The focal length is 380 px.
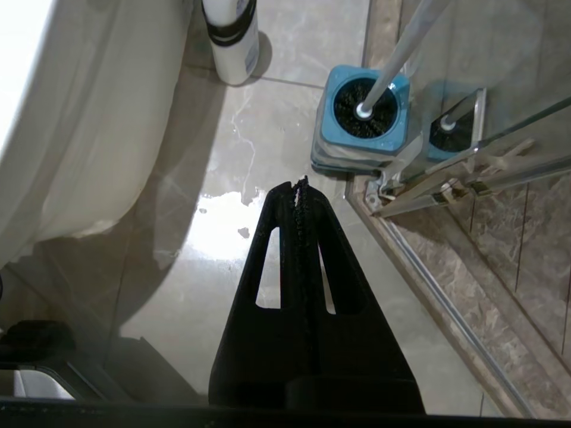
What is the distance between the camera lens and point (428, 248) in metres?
0.53

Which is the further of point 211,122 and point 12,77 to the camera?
point 211,122

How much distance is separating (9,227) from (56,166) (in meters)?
0.06

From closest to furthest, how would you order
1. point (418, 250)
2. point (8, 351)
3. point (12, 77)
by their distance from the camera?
point (12, 77) → point (8, 351) → point (418, 250)

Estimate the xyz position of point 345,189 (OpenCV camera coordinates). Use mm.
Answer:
(85, -36, 567)

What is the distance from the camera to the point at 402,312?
542 mm

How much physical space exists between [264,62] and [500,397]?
1.854ft

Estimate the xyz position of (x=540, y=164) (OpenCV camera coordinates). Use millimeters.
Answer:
(137, -27, 217)

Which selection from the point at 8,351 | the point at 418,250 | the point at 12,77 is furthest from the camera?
the point at 418,250

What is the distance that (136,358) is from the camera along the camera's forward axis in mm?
524

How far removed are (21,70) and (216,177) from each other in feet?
1.23

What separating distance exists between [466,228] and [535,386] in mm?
214

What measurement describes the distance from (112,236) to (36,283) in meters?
0.13

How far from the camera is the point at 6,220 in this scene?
221 millimetres

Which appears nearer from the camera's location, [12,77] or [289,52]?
[12,77]

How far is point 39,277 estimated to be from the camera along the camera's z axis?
0.53 m

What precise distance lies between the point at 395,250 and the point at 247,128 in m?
0.28

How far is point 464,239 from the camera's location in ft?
1.76

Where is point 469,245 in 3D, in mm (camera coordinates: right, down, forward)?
(247, 43, 537)

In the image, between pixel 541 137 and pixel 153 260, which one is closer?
pixel 541 137

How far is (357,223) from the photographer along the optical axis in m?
0.56

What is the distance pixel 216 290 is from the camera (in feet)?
1.78

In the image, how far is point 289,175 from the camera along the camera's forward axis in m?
0.57
